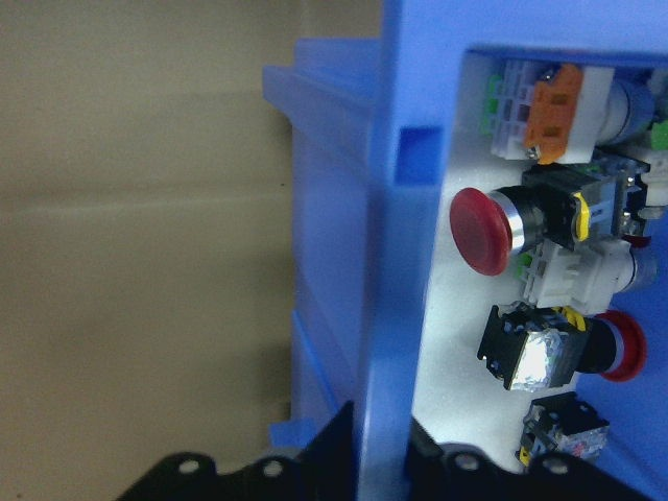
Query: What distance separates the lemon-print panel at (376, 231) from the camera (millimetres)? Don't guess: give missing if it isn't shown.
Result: missing
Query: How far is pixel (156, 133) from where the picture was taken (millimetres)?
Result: 246
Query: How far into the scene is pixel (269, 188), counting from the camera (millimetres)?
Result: 266
